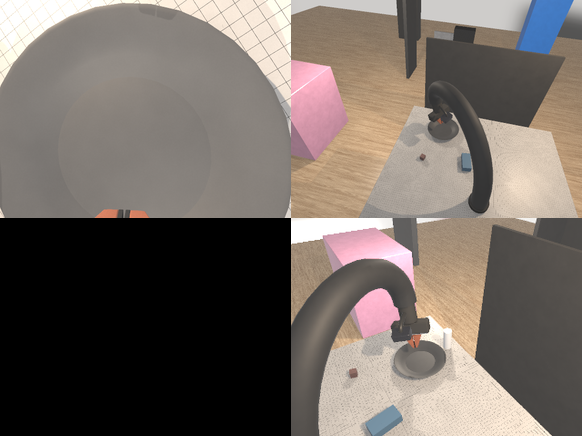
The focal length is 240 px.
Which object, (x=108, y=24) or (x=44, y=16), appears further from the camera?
(x=44, y=16)

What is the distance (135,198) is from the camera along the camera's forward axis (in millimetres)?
164

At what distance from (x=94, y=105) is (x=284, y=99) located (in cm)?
12.1

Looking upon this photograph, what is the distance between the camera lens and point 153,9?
13.2 cm

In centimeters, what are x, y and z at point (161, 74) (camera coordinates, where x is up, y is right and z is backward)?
(2.2, 1.0, -15.1)

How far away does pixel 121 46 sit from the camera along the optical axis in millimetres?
148

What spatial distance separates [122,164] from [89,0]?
0.373 feet

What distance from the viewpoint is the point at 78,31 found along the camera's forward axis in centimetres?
14.5

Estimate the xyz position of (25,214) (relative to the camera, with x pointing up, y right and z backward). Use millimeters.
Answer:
(-73, -84, -165)

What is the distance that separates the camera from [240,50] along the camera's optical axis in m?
0.125

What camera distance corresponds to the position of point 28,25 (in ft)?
0.563

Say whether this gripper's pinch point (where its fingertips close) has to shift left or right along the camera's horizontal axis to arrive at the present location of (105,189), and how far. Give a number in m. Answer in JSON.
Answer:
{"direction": "left", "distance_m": 0.020}

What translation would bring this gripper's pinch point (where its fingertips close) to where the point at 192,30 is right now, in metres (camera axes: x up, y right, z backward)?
(0.086, 0.034, -0.034)

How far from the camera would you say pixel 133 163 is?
0.162 metres

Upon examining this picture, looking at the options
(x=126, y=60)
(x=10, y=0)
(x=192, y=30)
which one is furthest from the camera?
(x=10, y=0)

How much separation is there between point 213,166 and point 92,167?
82 millimetres

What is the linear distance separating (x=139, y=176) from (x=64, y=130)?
6.2cm

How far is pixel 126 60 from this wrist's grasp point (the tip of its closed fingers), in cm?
9.2

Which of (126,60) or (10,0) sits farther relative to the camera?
(10,0)

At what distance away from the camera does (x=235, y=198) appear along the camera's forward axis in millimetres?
143

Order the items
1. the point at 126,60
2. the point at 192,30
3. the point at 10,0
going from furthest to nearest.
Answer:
the point at 10,0, the point at 126,60, the point at 192,30

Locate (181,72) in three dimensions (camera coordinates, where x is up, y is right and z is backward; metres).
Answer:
(0.022, 0.022, -0.146)

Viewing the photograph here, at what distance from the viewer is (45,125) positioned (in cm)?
16.7

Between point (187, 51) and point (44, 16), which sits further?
point (44, 16)

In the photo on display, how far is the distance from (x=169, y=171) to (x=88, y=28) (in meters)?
0.104

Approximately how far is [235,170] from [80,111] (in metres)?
0.108
